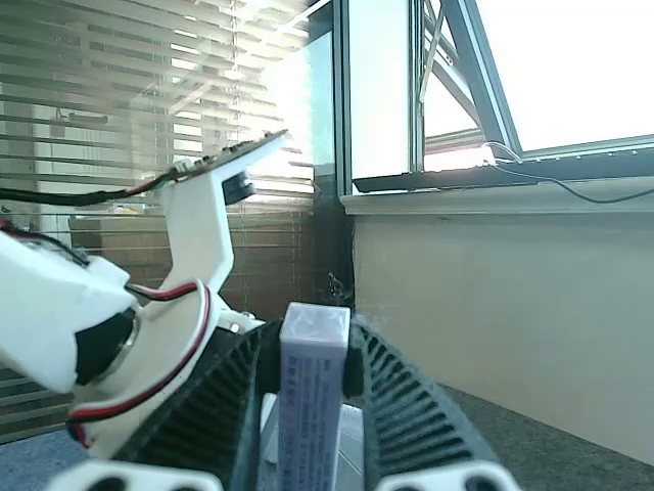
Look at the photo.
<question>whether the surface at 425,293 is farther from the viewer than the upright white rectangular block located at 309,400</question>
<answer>Yes</answer>
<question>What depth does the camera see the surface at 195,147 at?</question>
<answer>Roughly 66.7 cm.</answer>
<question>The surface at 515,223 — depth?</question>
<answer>Close to 52.8 cm.</answer>
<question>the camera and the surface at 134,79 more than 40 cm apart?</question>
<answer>Yes</answer>
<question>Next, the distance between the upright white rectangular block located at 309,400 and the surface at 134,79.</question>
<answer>Around 61.8 cm, point to point.</answer>
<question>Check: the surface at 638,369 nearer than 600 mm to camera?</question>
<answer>Yes</answer>
